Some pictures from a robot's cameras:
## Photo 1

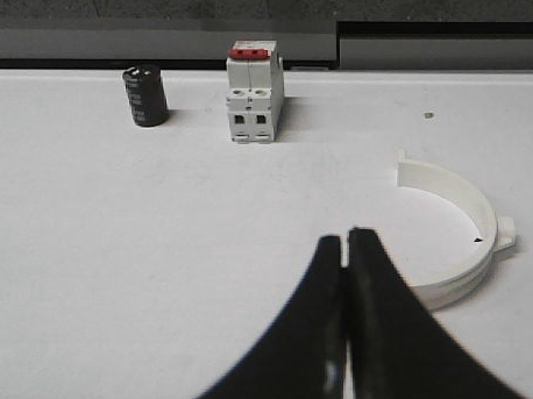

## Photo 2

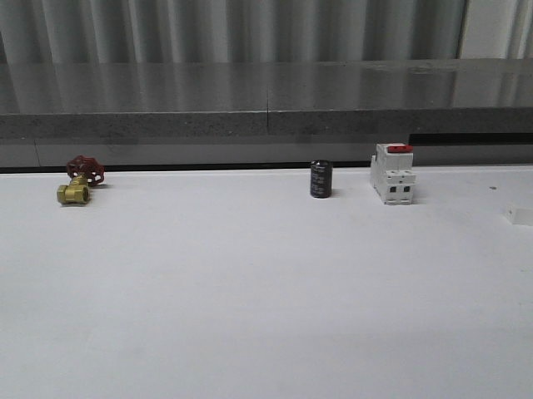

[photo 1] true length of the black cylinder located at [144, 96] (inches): 2.1
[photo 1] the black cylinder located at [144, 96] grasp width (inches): 1.2
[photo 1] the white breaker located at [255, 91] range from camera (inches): 18.0
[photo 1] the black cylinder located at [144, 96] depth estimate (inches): 18.9
